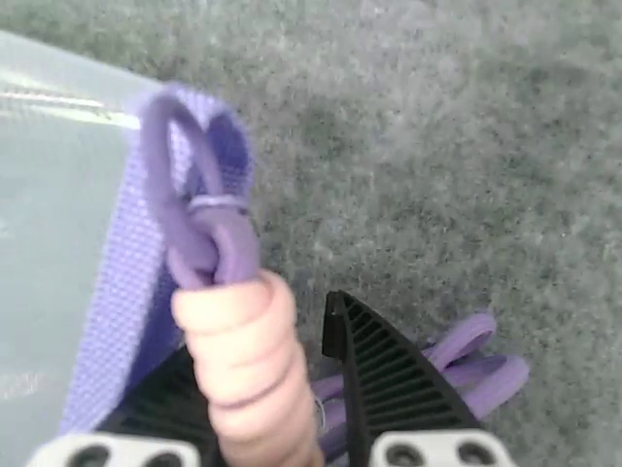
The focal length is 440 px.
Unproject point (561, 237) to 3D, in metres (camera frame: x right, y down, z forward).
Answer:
(0.074, 0.001, 0.135)

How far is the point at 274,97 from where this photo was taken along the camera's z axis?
0.14m

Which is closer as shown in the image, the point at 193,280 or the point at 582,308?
the point at 193,280

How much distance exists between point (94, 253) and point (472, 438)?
4.72 inches

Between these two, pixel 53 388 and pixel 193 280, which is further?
pixel 53 388

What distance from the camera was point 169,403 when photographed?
0.281ft

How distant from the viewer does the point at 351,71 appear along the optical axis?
0.14m

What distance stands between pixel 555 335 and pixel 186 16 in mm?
156

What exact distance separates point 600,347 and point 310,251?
90 mm

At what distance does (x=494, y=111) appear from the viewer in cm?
14.1

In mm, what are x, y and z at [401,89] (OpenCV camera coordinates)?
(27, -47, 144)

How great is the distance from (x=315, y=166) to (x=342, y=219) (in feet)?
0.06

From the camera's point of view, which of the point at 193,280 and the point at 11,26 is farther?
the point at 11,26

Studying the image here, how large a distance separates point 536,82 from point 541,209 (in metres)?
0.04

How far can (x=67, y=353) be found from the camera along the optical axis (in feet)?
0.45

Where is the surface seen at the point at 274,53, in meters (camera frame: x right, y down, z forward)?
(-0.015, -0.060, 0.147)

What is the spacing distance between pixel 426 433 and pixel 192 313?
4.6 centimetres

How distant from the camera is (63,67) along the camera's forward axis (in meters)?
0.14

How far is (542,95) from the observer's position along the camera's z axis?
14.2cm

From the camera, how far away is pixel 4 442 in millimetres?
132

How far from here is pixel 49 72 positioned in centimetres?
14.3
